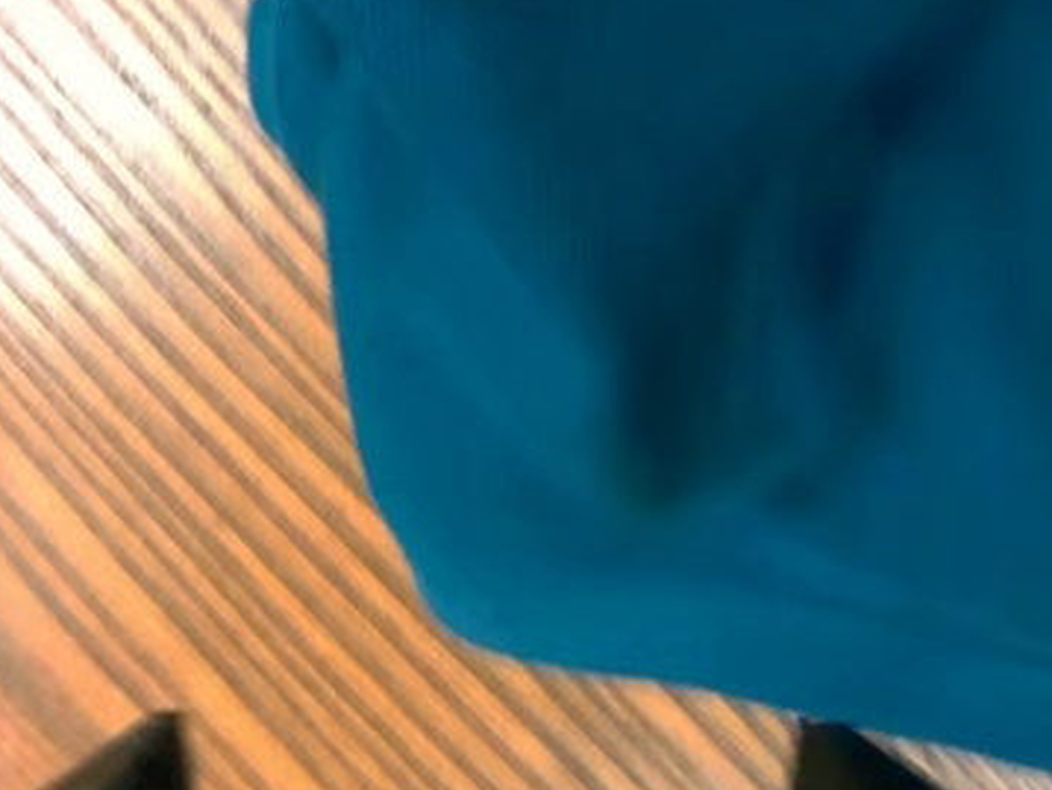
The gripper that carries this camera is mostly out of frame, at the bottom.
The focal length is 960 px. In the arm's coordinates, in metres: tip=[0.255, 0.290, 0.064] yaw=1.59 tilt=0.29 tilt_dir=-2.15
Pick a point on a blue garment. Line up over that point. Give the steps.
Blue garment: at (891, 207)
Where the gripper would land: (606, 534)
Offset right in the picture ≈ 0.039 m
Offset up in the picture ≈ 0.051 m
Picture right, in the arm's axes = (cos(yaw), sin(yaw)) = (cos(1.59), sin(1.59)) = (-0.019, 1.000)
Picture up, in the arm's axes = (-sin(yaw), cos(yaw)) = (-1.000, -0.019)
Move = offset right × picture right + offset up × picture up = 0.039 × (-0.019, 1.000) + 0.051 × (-1.000, -0.019) = (-0.052, 0.038) m
New position = tip + move = (0.255, 0.290) + (-0.052, 0.038) = (0.203, 0.328) m
Distance to move = √((-0.052)² + 0.038²) = 0.064 m
Lined up already (within 0.02 m)? 0.064 ≥ 0.02, so no
